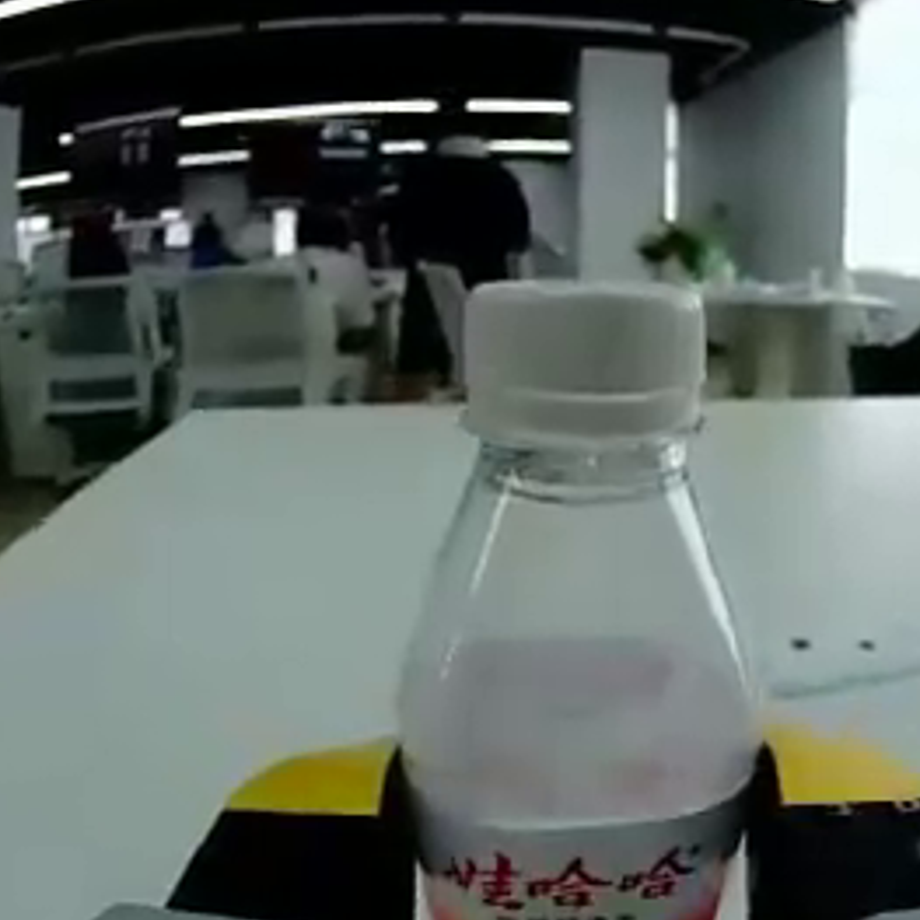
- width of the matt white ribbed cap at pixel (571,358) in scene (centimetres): 1.9
